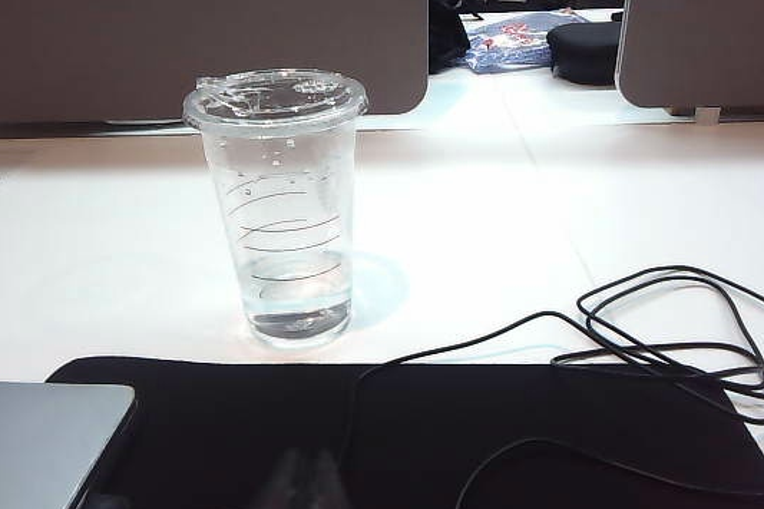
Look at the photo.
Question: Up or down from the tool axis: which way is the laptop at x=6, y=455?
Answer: The gripper should go down.

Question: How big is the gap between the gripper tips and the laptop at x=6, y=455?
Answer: Around 25.0 cm, I'd say.

